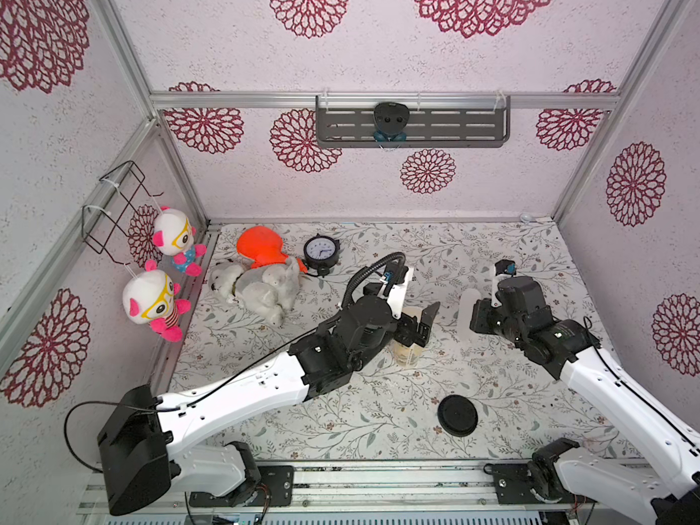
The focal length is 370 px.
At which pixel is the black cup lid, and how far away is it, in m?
(457, 414), 0.838 m
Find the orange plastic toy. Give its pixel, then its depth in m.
(263, 244), 1.081 m
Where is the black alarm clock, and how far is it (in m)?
(322, 252), 1.118 m
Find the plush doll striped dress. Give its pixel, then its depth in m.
(149, 297), 0.816 m
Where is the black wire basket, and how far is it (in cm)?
(109, 223), 77.0 cm
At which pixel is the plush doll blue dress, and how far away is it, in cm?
(173, 234), 94.7 cm
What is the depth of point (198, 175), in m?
1.139
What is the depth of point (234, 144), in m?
1.063
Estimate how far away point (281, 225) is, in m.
1.231
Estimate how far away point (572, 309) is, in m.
1.026
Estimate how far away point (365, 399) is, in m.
0.868
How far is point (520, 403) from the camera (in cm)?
86.7
